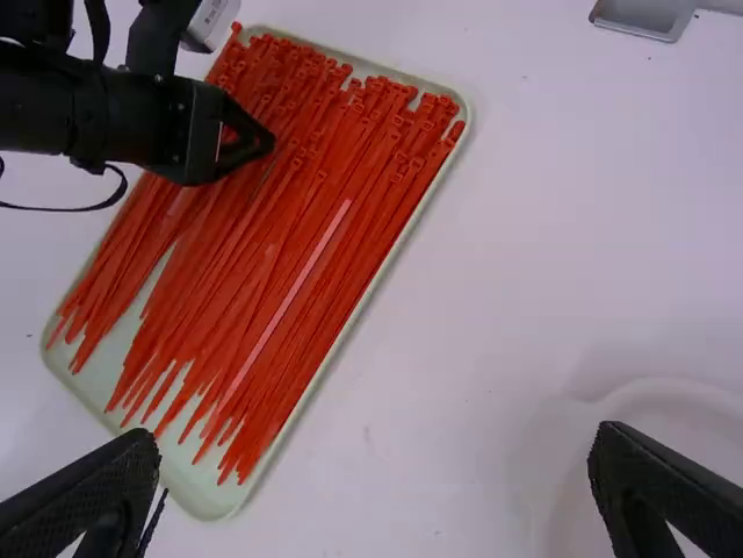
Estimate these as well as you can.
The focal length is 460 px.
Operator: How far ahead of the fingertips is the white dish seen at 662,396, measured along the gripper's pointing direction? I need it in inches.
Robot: approx. 4.6in
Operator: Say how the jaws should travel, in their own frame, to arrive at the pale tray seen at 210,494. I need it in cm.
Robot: 12.3cm to the left, then 21.5cm down, then 16.4cm forward
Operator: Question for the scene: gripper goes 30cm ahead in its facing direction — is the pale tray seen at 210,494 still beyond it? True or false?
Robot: false
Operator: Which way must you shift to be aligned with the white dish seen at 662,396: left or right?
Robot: right
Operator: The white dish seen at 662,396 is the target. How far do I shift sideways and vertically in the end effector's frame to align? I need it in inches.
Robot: 5.9in to the right, then 3.3in down
